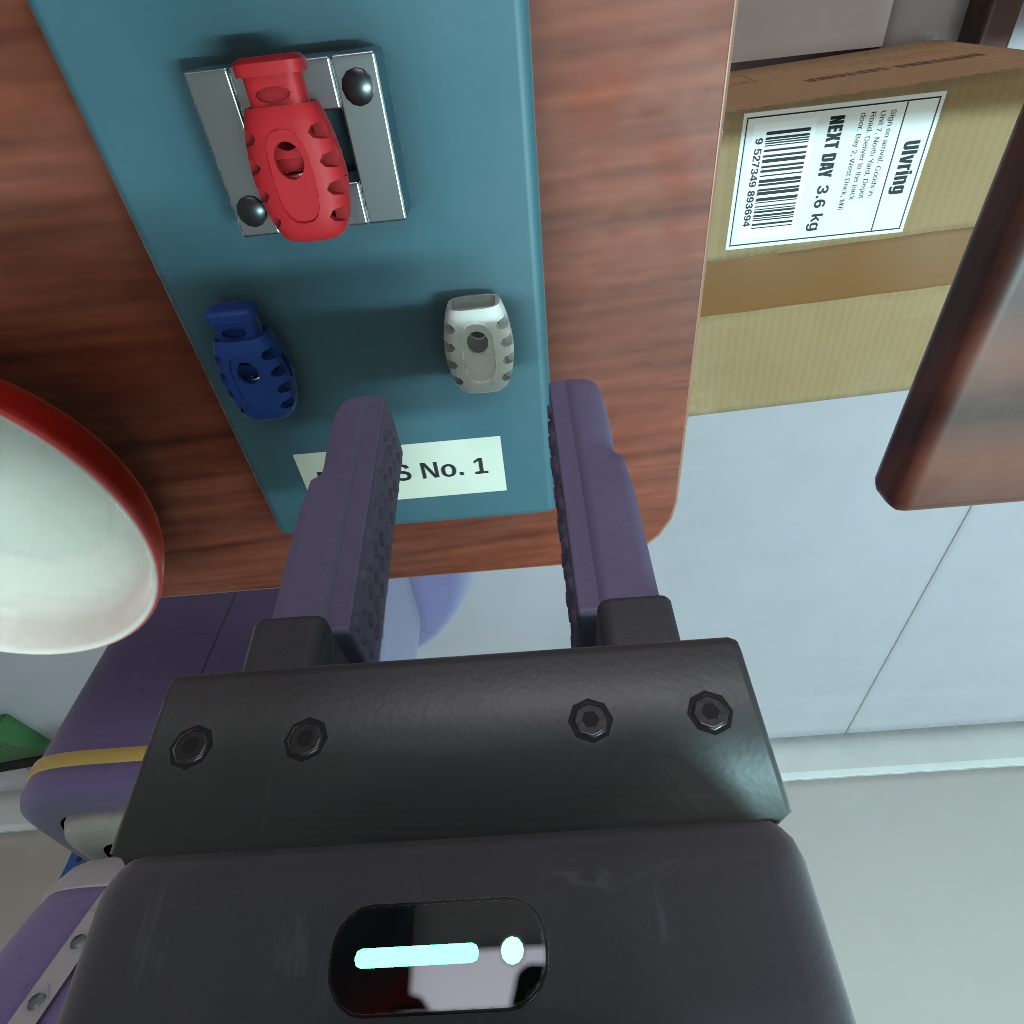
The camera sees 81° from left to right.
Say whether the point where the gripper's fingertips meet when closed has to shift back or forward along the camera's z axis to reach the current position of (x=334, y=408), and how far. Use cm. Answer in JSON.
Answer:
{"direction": "forward", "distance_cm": 3.4}

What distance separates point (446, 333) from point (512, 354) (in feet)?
0.055

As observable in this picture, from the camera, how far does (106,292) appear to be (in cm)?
15.2

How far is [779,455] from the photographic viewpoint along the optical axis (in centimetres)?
89.1

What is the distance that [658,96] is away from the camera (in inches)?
5.01

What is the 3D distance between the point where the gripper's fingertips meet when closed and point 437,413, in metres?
0.038

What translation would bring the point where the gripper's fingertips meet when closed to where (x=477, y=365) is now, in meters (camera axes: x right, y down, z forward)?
(0.000, -0.015, 0.015)

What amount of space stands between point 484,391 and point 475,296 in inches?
0.88

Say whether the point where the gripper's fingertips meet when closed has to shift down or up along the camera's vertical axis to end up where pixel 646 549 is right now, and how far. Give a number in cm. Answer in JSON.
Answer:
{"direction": "down", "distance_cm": 2.6}

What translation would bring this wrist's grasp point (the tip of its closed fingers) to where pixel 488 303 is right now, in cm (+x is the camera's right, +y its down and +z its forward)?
(0.3, -2.9, 1.3)

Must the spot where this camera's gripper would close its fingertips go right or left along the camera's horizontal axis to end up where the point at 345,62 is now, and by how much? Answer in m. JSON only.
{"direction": "left", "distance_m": 0.021}

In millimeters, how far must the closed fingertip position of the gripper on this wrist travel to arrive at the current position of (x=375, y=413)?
21

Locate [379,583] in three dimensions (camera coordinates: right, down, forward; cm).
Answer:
(-2.3, 1.2, 10.3)

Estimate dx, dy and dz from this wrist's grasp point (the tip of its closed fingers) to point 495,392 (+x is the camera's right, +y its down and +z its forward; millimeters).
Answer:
(4, -12, 32)

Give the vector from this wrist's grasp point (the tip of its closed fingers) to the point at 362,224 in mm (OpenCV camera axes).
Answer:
(-22, -39, -6)

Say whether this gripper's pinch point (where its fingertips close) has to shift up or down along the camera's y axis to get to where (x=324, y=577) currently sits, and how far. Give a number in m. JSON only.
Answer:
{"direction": "down", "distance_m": 0.030}

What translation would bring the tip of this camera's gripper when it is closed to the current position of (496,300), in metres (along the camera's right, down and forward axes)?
(0.005, -0.029, 0.009)

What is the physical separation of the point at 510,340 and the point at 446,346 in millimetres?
15

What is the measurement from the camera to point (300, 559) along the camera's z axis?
3.74 inches

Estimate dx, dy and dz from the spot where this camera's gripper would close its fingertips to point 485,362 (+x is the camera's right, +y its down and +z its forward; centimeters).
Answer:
(0.2, -1.6, 1.5)
